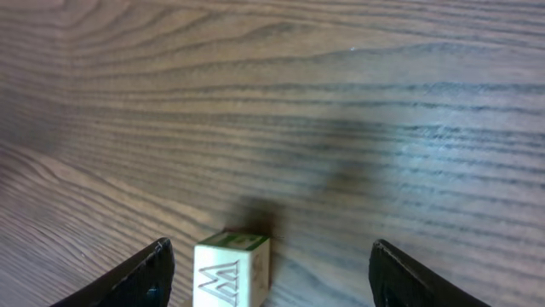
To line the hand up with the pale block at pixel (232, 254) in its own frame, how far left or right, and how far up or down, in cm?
Shift 1.7 centimetres to the left and 2.3 centimetres down.
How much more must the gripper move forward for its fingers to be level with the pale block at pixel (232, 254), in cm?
About 2.3 centimetres.
